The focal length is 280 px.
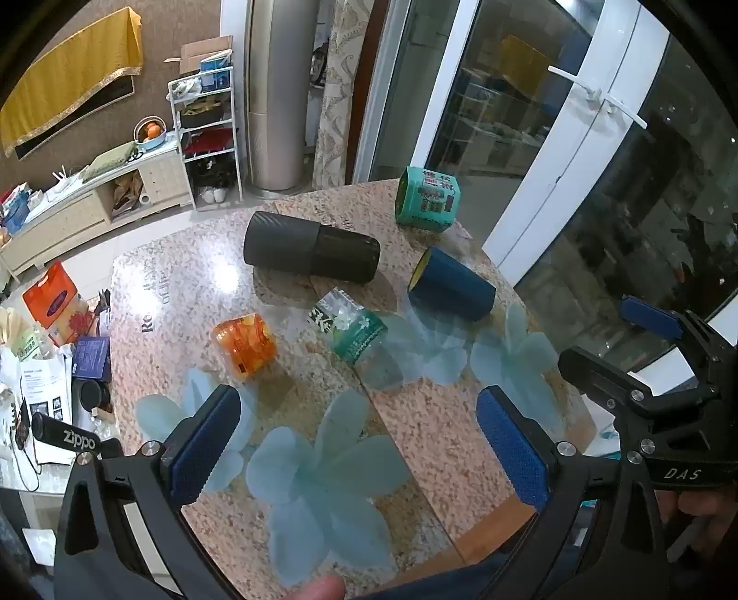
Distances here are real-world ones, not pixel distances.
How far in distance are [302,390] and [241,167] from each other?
159.7 cm

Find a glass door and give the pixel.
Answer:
(599, 184)

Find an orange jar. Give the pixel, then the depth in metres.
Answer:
(244, 345), 0.273 metres

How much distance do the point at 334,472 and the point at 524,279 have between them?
2.648ft

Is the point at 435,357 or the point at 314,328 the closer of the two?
the point at 314,328

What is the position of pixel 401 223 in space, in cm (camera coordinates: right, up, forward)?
(6.9, 15.0, 49.1)

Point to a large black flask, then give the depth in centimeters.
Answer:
(311, 245), 34.8 centimeters

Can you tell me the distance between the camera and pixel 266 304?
0.370 m

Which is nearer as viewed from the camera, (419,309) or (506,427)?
(506,427)

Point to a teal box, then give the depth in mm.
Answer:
[426,198], 428 mm

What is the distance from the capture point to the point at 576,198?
20.73 inches

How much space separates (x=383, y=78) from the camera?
112.9cm

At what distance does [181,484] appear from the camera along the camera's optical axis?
0.189ft

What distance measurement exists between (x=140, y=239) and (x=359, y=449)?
5.743ft

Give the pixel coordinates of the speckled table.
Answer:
(425,415)

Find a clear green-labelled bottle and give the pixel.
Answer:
[357, 333]

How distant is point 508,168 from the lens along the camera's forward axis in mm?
2304

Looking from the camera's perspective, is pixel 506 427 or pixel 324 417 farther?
pixel 324 417

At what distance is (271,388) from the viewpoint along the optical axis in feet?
1.028

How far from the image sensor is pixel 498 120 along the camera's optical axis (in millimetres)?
1753

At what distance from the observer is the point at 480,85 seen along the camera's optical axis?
55.21 inches

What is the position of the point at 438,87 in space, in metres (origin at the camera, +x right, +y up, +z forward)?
(0.282, 0.820, 0.795)

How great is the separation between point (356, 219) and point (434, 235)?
5.72 inches
